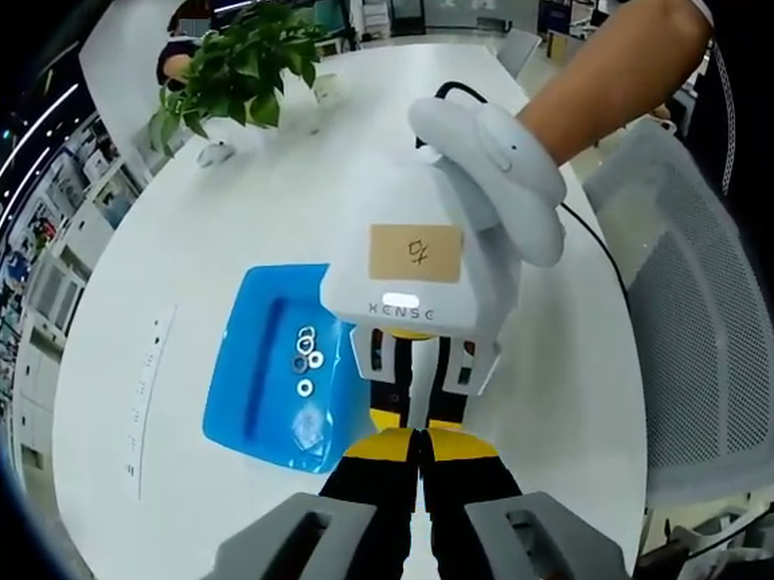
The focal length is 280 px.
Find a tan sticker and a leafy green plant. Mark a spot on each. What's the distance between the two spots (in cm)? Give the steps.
Tan sticker: pixel (422, 253), depth ≈ 7.5 cm
Leafy green plant: pixel (249, 94), depth ≈ 35.0 cm
Offset across the image ≈ 48.4 cm
Depth offset = 35.0 − 7.5 = 27.5 cm
Total distance = √(offset across the image² + depth offset²) = √(48.4² + 27.5²) = 55.7 cm
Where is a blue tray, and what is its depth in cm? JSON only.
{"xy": [255, 414], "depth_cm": 22.0}
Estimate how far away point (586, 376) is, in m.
0.222
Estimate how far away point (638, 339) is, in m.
0.281
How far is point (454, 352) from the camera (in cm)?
15.5
